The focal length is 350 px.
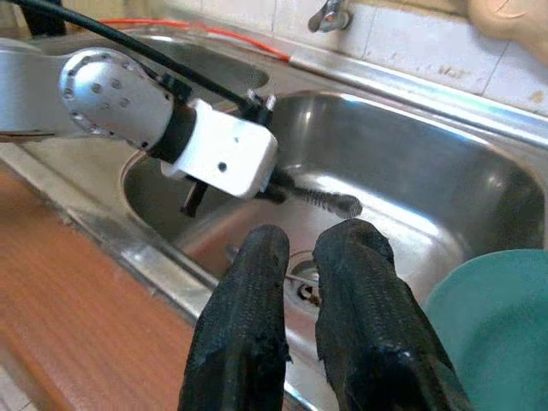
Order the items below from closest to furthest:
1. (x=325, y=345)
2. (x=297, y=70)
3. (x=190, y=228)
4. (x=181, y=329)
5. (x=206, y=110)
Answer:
(x=325, y=345) → (x=181, y=329) → (x=206, y=110) → (x=190, y=228) → (x=297, y=70)

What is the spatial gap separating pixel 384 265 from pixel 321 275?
0.02 m

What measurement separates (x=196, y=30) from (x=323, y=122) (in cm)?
33.0

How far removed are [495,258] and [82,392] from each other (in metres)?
0.21

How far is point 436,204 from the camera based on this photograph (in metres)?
0.47

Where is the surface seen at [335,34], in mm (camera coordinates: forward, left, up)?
(553, -99, 271)

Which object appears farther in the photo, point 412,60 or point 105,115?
point 412,60

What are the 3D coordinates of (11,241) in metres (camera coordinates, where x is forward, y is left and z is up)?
(0.209, 0.159, -0.023)

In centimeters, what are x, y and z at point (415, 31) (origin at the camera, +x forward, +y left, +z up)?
(48.3, -20.0, 24.2)

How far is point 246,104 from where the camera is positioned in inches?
9.13

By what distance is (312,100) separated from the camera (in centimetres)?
49.4

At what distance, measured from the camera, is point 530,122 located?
0.43 meters

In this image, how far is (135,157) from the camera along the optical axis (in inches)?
11.86

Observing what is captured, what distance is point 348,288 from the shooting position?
7.1cm

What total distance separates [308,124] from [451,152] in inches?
7.63

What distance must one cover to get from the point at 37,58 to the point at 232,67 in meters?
0.44

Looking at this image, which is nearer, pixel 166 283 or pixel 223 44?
pixel 166 283

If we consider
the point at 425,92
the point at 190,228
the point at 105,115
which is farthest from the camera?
the point at 425,92

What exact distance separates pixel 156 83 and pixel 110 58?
31 mm

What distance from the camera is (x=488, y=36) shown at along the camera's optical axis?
16.93 inches

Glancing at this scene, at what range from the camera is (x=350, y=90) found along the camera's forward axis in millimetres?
505

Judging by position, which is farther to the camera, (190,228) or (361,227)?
(190,228)

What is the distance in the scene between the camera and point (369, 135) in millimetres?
488
